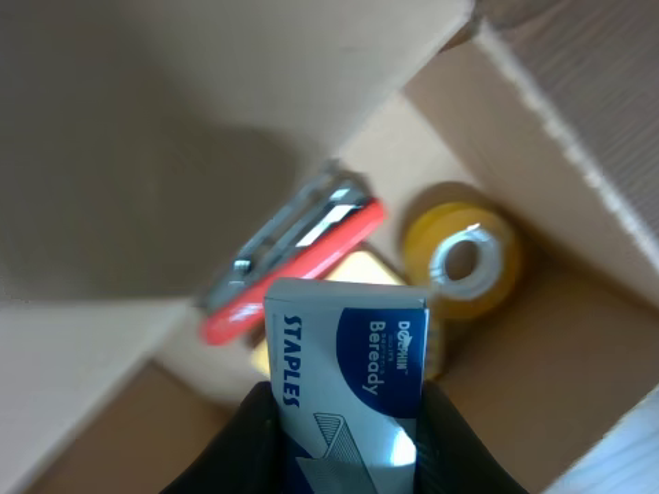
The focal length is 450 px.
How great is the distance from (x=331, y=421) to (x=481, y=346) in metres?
0.166

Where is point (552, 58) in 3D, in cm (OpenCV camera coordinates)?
(10.8, -9.2, 21.2)

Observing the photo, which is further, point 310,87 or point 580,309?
point 580,309

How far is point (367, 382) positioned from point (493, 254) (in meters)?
0.159

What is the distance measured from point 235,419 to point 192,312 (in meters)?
0.157

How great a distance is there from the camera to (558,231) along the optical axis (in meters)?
0.180

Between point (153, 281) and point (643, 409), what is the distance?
0.308 meters

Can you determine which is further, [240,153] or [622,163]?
[622,163]

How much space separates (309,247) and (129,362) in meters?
0.098

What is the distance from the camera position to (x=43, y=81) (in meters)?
0.101

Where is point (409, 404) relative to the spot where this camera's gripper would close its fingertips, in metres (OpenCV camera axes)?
(0.012, -0.006, -0.017)

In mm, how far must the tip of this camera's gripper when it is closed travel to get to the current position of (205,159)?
65

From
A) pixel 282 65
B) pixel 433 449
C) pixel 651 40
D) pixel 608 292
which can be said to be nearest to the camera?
pixel 433 449

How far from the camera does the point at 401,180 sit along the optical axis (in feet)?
0.712

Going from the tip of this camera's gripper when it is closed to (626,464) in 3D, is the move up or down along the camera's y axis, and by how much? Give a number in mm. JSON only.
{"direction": "down", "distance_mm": 110}

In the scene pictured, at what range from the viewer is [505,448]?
173mm

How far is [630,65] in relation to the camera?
21.7cm

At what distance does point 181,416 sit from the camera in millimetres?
214

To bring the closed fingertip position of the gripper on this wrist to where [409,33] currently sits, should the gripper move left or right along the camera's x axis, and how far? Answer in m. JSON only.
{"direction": "right", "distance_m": 0.018}

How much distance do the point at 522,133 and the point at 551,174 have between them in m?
0.019

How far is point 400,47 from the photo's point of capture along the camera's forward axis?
10.8cm

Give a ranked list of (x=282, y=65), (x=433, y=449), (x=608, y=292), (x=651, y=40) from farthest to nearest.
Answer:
(x=651, y=40) → (x=608, y=292) → (x=282, y=65) → (x=433, y=449)

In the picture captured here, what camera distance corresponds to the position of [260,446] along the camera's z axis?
6.9 centimetres

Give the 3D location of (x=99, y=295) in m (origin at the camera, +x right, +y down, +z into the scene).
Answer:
(-0.059, 0.012, 0.115)

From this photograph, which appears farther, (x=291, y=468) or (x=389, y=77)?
(x=389, y=77)

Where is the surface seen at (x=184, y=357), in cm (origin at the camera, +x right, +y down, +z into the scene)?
(-7.4, 5.7, 23.1)

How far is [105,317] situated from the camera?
11.7 cm
